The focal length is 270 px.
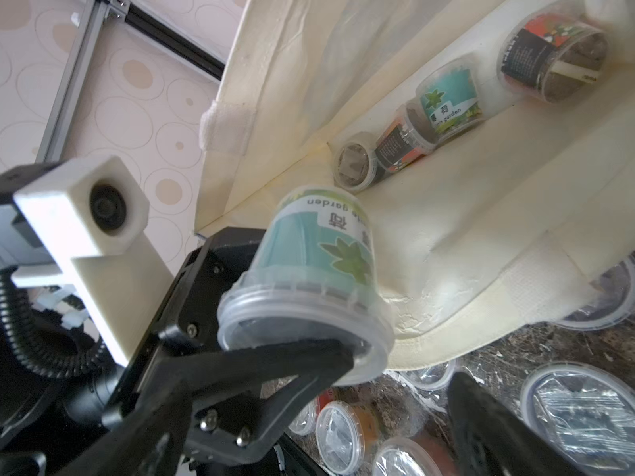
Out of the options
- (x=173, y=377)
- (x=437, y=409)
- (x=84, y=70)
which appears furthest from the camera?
(x=84, y=70)

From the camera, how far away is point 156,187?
627 mm

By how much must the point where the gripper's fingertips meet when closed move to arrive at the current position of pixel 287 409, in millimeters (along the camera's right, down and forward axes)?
(-15, 23, 27)

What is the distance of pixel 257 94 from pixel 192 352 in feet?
0.524

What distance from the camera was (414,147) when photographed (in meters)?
0.347

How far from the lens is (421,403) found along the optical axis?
1.047 ft

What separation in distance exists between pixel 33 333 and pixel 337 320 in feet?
0.495

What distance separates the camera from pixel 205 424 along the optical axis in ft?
0.375

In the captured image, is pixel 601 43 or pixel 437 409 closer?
pixel 601 43

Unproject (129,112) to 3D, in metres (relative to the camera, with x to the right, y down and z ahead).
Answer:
(-0.418, -0.261, 0.593)

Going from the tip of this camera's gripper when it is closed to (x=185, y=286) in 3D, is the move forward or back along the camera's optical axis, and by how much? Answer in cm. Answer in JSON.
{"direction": "forward", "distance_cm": 5.0}

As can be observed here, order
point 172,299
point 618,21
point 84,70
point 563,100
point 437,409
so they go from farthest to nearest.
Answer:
1. point 84,70
2. point 437,409
3. point 563,100
4. point 618,21
5. point 172,299

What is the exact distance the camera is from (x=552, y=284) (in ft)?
0.441

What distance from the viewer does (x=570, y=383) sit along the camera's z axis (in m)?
0.190

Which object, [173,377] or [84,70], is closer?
[173,377]

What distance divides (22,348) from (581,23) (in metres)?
0.440

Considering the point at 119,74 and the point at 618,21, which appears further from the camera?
the point at 119,74

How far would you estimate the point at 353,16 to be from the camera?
0.701 feet

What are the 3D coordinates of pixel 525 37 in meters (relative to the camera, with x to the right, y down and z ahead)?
(0.196, -0.176, 0.247)

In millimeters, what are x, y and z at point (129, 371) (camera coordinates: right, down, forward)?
(-82, 55, 118)

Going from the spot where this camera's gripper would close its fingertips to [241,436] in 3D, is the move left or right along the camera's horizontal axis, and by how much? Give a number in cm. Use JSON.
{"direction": "left", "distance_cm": 3.6}

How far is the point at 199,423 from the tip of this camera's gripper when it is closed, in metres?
0.060

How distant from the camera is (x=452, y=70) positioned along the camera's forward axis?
301 millimetres

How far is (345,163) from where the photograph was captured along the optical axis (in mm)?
415

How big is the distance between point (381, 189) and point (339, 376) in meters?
0.351

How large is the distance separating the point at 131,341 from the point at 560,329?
1.090 feet

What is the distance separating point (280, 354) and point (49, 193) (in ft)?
0.310
